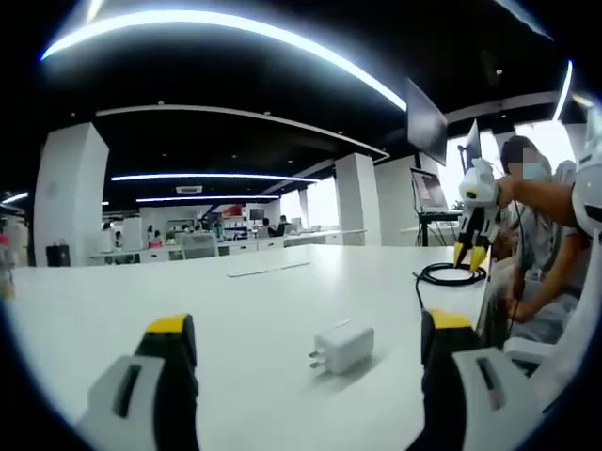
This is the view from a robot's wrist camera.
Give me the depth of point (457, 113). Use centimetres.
~250.8 centimetres.

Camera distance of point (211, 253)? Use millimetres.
~2048 millimetres.

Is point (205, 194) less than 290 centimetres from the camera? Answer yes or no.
No.

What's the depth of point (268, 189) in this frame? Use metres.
~6.580 metres.

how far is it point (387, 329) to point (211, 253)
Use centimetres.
~218.4 centimetres.

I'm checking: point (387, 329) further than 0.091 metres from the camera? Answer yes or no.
Yes.

